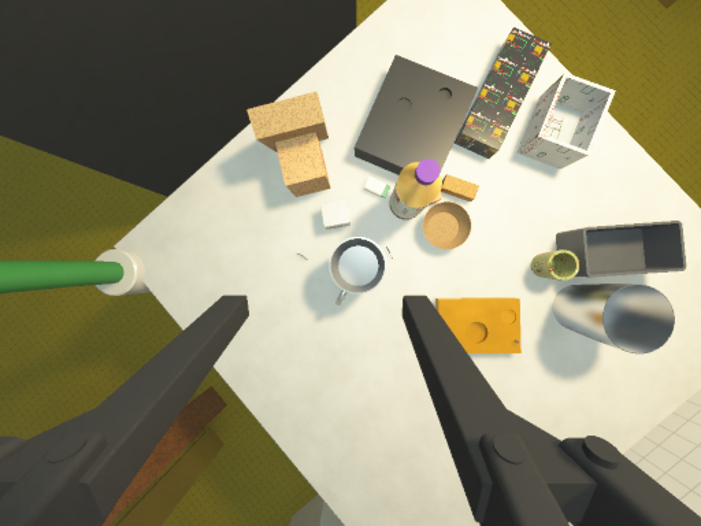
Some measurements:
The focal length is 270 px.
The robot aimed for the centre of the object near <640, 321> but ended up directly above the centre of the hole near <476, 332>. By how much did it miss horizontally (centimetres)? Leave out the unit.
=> 19.2
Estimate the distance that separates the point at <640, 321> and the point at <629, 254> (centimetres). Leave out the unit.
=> 13.5
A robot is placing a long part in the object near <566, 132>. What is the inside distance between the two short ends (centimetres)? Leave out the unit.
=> 10.2
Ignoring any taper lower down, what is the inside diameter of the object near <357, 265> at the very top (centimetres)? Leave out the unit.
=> 8.6
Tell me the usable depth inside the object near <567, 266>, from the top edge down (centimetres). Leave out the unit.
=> 4.7
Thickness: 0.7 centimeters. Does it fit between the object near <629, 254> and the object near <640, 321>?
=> yes
